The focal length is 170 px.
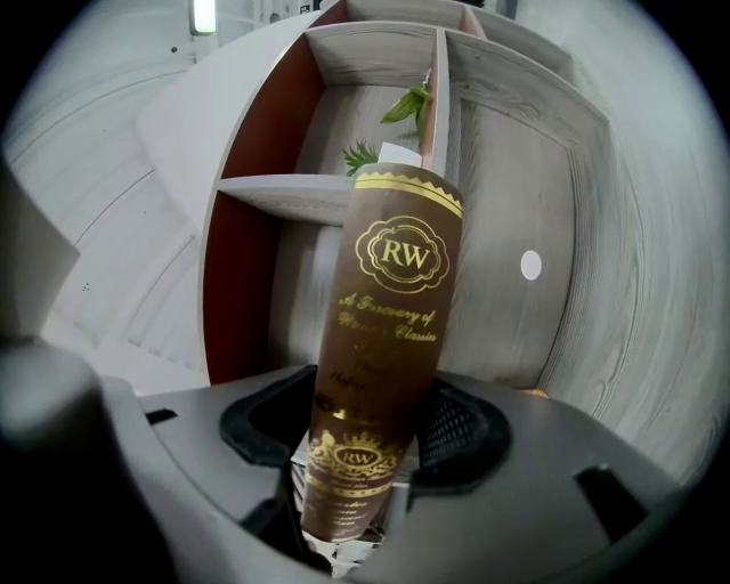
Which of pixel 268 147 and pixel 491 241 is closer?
pixel 268 147

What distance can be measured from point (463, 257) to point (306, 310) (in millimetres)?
272

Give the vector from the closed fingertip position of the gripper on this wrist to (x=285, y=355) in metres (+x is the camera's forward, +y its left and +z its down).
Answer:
(0.179, 0.135, 0.073)

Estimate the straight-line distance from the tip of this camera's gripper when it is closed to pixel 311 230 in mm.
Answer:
226

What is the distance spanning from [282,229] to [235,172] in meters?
0.126

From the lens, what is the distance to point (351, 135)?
0.239 m

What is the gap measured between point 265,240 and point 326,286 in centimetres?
12.0

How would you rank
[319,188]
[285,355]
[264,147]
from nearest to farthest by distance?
[319,188] < [264,147] < [285,355]

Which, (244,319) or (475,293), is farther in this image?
(475,293)

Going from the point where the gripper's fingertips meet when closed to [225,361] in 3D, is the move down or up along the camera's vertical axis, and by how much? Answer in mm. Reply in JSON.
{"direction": "down", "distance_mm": 50}

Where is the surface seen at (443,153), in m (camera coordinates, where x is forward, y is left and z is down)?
(0.109, -0.063, -0.105)

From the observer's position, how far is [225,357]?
188 mm

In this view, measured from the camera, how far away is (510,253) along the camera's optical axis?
0.790 feet

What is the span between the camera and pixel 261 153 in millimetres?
174

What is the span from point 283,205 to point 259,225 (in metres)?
0.063

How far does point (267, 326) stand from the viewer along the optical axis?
0.282 meters

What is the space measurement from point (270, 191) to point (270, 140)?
0.427 feet

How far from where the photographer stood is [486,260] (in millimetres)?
248

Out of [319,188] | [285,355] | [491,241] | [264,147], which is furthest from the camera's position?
[285,355]

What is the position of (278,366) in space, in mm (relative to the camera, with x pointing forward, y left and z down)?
(289, 161, 153)

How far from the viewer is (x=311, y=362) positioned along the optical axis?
28.0 centimetres

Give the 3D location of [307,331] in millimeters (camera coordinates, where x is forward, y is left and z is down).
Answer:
(277, 95, 76)

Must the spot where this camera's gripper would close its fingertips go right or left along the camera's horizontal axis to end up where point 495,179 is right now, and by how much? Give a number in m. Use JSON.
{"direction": "right", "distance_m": 0.242}

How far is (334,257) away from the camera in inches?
10.36

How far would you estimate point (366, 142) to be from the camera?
0.781 feet

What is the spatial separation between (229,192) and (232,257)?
0.255 feet

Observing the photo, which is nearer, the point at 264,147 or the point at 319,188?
the point at 319,188
